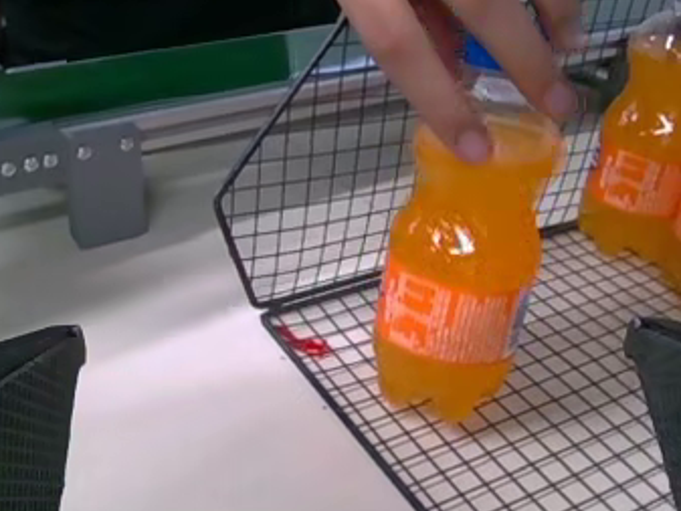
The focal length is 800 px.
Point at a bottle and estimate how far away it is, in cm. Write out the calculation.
Pixel: (455, 297)
Opposite edges: (397, 215), (540, 251)
Apparent size = sqrt((540 - 397)**2 + (251 - 215)**2) = 147 px
Actual size ~ 5.8 cm
Distance = focal length * actual size / apparent size = 800 * 5.8 / 147 = 31.6 cm
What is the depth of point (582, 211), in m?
0.472
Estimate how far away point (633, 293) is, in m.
0.445
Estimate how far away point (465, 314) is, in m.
0.315
